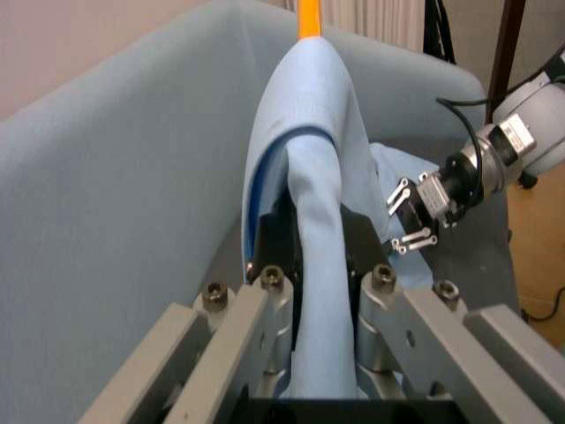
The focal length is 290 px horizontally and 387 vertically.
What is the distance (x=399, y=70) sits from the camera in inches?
26.54

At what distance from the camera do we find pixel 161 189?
56.2 centimetres

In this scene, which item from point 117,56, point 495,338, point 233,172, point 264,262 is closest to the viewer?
point 495,338

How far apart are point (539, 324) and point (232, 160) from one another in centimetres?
93.1

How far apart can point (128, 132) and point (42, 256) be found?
0.197m

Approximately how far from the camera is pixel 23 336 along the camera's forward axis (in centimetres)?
38.3

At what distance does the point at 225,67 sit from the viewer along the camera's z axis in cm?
72.3

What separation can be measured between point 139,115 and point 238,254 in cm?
29.9

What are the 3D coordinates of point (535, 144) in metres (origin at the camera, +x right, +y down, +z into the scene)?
(0.336, -0.068, 0.370)

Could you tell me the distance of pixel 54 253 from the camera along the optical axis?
0.411 m

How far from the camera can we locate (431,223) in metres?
0.417

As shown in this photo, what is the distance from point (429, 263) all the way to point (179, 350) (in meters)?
0.549

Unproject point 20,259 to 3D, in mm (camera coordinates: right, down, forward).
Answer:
(-348, 46, 379)

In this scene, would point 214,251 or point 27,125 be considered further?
point 214,251

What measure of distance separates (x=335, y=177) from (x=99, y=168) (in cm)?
47.0

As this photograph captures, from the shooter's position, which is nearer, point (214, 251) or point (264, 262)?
point (264, 262)

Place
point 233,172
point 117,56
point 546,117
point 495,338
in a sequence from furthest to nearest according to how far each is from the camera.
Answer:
point 233,172 > point 117,56 > point 546,117 > point 495,338

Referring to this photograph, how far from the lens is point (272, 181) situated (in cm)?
13.2

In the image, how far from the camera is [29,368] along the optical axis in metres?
0.389

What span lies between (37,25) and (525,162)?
739mm

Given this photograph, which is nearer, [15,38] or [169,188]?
[15,38]

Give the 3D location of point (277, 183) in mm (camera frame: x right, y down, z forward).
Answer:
(-1, -10, 131)

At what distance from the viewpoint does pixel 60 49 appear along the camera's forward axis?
47.3 cm
